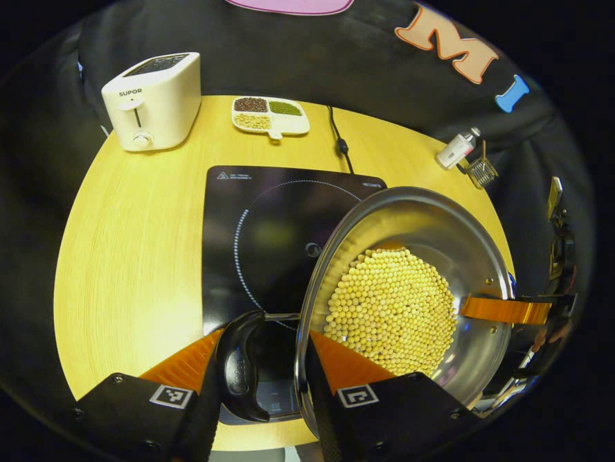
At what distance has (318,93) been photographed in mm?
447

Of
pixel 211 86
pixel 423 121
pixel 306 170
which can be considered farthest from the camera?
pixel 423 121

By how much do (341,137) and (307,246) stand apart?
0.330 metres

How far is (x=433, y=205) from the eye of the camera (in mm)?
181

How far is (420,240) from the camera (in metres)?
0.216

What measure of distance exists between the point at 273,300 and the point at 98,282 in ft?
0.744

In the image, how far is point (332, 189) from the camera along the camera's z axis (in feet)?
0.958

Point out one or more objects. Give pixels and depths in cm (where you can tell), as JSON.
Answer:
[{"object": "steel pot", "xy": [417, 222], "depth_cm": 19.7}, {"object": "black induction cooktop", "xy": [265, 222], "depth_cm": 24.7}, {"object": "round wooden table", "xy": [134, 229], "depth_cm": 22.3}, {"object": "small bottle", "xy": [456, 150]}, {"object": "wire holder", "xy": [481, 170]}, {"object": "white toaster", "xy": [154, 100], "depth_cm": 18.9}]

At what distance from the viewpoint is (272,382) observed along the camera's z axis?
173 millimetres

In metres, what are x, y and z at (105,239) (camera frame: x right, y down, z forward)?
(-0.262, 0.009, 0.202)

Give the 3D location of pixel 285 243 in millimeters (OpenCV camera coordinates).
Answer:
(-24, 15, 244)

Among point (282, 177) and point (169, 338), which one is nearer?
point (169, 338)

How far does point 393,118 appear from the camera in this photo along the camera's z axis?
21.36 inches

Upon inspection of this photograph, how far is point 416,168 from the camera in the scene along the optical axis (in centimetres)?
50.0

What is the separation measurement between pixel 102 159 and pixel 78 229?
0.161 metres

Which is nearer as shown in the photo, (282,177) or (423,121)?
(282,177)

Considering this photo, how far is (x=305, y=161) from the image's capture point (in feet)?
1.208

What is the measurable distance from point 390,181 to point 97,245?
526 millimetres
